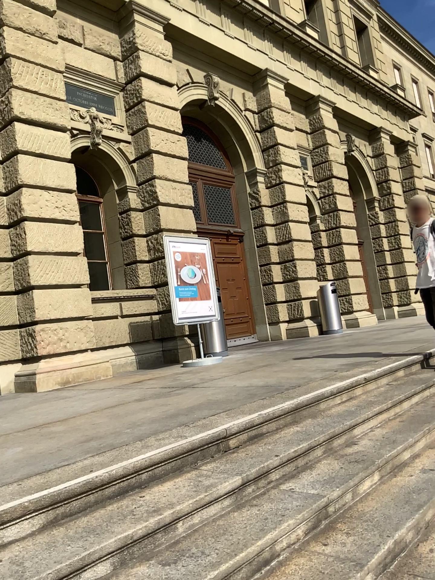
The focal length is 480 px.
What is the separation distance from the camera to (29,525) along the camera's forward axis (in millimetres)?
1892

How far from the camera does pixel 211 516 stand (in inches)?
85.0

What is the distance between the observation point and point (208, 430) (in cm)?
283

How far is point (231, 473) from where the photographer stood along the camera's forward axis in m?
2.43

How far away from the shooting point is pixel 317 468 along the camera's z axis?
2.67 m

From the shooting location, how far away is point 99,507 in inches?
82.0

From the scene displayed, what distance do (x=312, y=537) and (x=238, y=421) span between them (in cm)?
102

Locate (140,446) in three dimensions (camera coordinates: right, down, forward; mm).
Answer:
(-394, 843, 2504)

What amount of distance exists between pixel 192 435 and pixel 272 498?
580 mm

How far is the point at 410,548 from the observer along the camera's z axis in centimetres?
215

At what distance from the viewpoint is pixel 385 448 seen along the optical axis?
2.94m

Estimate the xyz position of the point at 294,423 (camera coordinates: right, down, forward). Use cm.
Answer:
(52, 93, 321)

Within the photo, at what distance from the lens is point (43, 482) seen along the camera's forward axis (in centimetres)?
204

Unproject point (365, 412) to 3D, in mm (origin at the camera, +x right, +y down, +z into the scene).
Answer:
(1070, 928, 3484)
